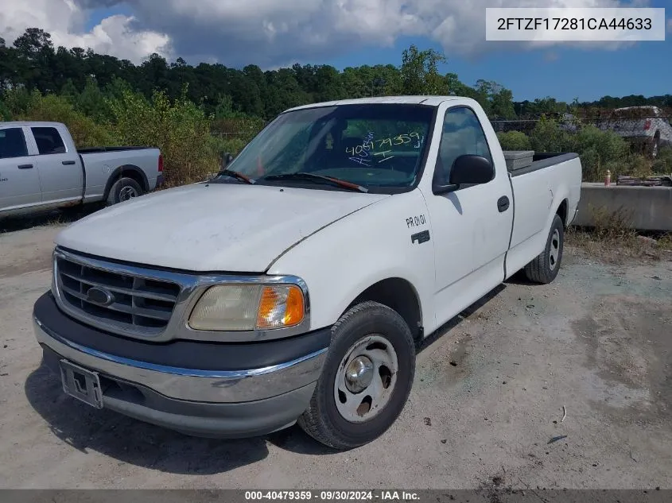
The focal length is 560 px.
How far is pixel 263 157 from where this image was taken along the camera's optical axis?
13.8 feet

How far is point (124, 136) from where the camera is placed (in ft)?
45.9

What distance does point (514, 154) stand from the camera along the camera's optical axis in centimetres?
554

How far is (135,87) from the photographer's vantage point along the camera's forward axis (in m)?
50.9

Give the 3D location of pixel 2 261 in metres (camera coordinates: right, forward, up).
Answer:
(-4.46, 7.53, -0.14)

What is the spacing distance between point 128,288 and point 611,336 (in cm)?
392

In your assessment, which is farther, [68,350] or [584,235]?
[584,235]

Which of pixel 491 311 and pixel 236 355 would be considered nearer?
pixel 236 355

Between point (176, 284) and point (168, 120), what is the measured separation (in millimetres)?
12072

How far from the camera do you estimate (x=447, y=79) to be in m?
12.2

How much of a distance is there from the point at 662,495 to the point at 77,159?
32.9 feet

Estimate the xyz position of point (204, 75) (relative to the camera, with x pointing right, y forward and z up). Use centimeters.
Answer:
(-1436, 6150, 1924)

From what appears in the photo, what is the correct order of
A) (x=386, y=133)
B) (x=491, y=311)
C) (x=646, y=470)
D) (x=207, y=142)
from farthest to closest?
(x=207, y=142) > (x=491, y=311) > (x=386, y=133) > (x=646, y=470)

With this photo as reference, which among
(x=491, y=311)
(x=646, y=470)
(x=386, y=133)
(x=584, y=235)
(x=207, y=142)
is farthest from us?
(x=207, y=142)

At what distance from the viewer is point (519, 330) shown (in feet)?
16.0

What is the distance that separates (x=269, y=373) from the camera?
2469mm

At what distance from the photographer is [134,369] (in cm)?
255

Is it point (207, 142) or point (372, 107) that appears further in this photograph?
point (207, 142)

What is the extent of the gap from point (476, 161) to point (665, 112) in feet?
57.3

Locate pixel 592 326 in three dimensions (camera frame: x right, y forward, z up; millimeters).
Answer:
(2249, 4934, -663)

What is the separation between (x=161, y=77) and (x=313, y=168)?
187ft

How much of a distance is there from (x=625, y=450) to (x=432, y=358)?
149 centimetres

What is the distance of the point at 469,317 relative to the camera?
5180 mm
